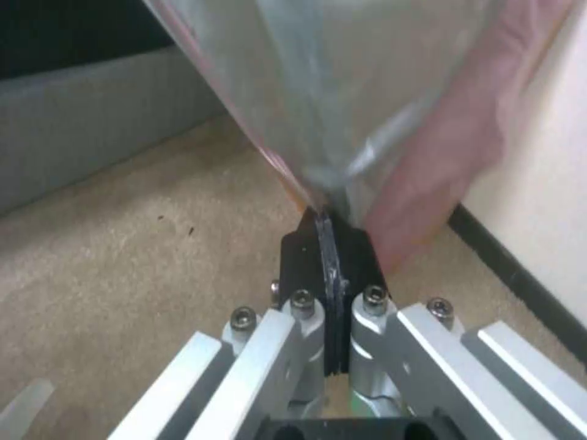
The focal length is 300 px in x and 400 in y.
camera to the point at (12,389) longer than camera to the point at (478,208)? Write 1 for yes and 0 for no.
0
camera to the point at (172,162) longer than camera to the point at (206,263)? Write 1 for yes and 0 for no.
1
How far away from the viewer does the point at (494,201) sit? (in m)
0.620 metres
Estimate the camera's range to the point at (225,219). (in m)
0.665 metres
Tell me how far it is between the point at (172,162) and the point at (478,208). (in m)
0.727 metres
distance camera the point at (165,207)
(in m)
0.662 metres
distance from the point at (165,207) to the point at (494,201)? (in m)
0.717 metres
